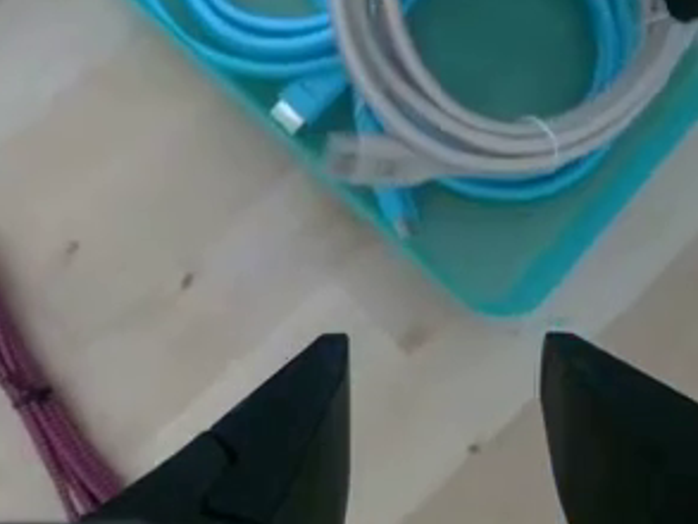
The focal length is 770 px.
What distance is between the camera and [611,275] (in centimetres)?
32.6

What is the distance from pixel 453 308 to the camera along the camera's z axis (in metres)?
0.326

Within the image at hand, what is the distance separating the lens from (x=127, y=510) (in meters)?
0.062

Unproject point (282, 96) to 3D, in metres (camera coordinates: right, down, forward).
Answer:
(-0.027, -0.068, 0.314)

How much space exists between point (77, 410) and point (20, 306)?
5.1 centimetres

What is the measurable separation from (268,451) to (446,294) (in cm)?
25.9

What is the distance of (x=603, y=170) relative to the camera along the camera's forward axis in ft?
1.088

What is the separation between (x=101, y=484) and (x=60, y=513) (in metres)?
0.025

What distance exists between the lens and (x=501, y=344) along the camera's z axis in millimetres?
323

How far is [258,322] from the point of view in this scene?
326mm

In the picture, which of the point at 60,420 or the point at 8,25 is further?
the point at 8,25

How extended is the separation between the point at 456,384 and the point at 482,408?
0.047ft

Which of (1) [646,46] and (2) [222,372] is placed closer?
(1) [646,46]

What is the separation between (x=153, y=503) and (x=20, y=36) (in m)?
0.336

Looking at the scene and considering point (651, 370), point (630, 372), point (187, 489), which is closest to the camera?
point (187, 489)

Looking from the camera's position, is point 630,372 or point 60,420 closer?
point 630,372

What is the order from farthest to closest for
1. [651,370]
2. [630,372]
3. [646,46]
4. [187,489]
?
1. [651,370]
2. [646,46]
3. [630,372]
4. [187,489]

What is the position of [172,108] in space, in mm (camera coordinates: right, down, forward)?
(-78, -68, 341)

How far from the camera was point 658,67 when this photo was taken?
0.286 meters

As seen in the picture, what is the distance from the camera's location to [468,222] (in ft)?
1.083

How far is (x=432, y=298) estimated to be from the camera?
0.326 m

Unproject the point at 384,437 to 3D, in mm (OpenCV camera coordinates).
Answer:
(15, 71, 318)

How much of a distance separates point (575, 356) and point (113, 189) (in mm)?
276
